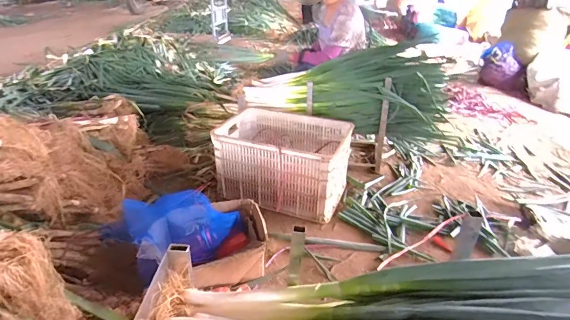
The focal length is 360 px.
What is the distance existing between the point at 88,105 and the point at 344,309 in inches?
79.95

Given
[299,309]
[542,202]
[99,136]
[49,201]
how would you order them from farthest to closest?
[542,202]
[99,136]
[49,201]
[299,309]

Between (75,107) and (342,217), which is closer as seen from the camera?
(342,217)

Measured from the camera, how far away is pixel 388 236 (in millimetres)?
1445

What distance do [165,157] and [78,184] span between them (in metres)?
0.507

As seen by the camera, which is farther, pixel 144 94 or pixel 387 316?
pixel 144 94

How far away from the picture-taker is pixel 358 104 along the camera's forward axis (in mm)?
1784

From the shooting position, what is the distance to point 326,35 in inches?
98.12

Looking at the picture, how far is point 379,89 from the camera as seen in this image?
179.0cm

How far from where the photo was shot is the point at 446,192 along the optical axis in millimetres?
1970

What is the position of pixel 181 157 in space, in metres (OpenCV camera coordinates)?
(-0.576, -0.016, 1.989)

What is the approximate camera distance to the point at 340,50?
7.786ft

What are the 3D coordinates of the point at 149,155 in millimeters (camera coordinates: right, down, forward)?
(-714, -23, 1886)

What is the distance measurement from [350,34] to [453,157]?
1.084 metres

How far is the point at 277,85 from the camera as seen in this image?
76.79 inches

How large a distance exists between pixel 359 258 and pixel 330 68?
3.218ft

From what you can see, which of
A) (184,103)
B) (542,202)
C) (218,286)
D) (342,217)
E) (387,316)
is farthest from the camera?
(184,103)

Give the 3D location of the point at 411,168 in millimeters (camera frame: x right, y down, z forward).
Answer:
(769, 55, 2182)

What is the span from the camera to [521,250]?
1442mm

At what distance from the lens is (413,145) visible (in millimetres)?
2265

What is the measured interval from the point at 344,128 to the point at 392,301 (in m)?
1.060

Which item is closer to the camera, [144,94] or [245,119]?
[245,119]

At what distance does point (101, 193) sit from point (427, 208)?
149.8 centimetres
